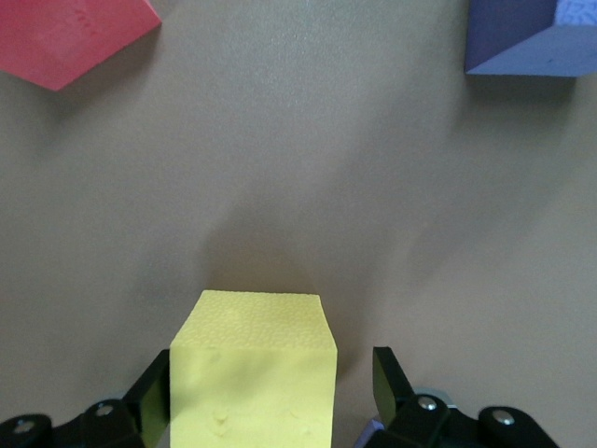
So is the loose purple block at [527, 38] closer to the fingertips, or the yellow block at [252, 374]? Use a full sentence.
Answer: Between the yellow block at [252, 374] and the loose purple block at [527, 38], the end-of-arm tool is nearest to the yellow block.
Does the red block at [65, 38] lie closer than 20 centimeters to the tips of the claw? Return a boolean.
Answer: True
